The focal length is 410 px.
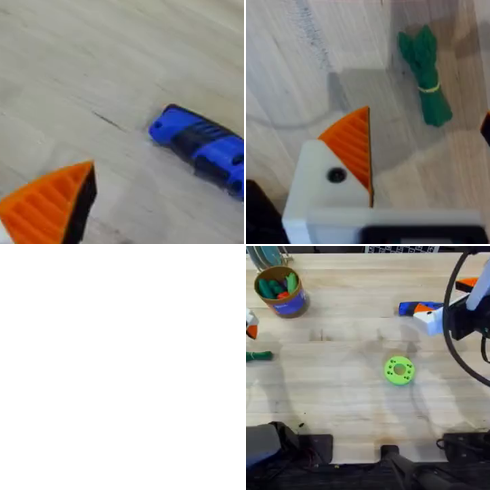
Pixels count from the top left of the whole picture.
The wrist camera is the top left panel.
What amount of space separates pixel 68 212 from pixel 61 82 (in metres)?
0.28

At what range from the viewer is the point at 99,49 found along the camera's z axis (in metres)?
0.47

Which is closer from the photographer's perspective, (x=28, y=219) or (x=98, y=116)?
(x=28, y=219)

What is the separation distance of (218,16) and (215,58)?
6.5 centimetres

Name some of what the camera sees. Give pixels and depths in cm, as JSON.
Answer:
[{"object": "screwdriver", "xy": [226, 161], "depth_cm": 36.9}]

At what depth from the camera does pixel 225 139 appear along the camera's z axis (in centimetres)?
37.8

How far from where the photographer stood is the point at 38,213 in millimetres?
174

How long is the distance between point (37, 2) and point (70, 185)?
0.36 m

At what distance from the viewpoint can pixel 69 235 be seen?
17.2cm

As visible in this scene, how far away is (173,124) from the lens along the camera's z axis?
390 mm

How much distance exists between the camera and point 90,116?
0.43 metres

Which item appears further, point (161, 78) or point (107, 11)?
point (107, 11)

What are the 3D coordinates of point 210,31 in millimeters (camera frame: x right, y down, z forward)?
(106, -108, 486)

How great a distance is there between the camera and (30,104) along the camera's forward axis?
0.43 meters

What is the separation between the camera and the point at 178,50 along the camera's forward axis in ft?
1.55

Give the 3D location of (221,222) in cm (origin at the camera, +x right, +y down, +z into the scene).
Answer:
(9.5, 9.7, 37.9)

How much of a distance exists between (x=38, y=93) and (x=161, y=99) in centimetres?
12.7

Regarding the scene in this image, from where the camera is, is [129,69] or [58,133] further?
[129,69]
